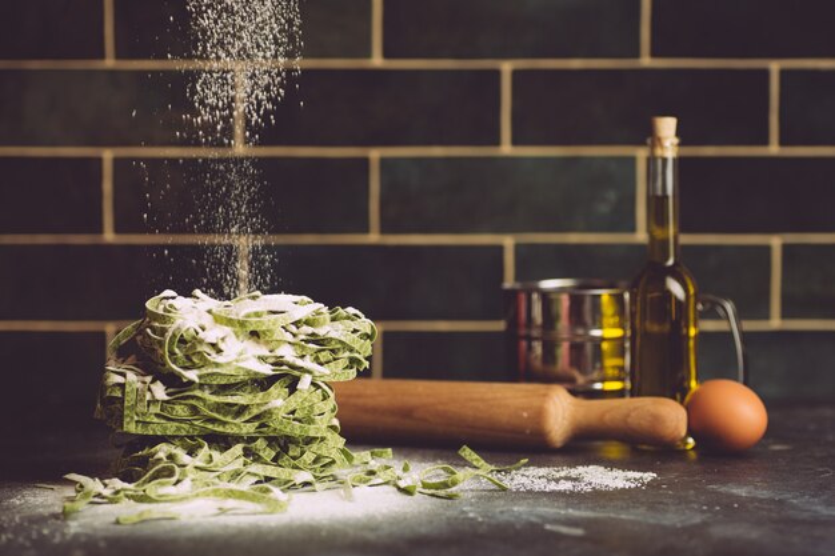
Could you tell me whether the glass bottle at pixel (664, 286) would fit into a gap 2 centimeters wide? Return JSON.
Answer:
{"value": false}
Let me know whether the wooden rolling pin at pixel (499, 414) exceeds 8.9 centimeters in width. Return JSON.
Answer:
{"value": false}
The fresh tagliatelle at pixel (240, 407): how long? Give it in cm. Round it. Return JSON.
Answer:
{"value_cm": 26}
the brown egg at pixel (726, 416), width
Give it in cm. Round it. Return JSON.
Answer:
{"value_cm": 5}
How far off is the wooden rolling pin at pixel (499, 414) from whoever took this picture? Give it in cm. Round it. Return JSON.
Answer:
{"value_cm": 120}
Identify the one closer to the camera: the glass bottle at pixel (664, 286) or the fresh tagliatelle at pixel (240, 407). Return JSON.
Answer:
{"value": "fresh tagliatelle"}
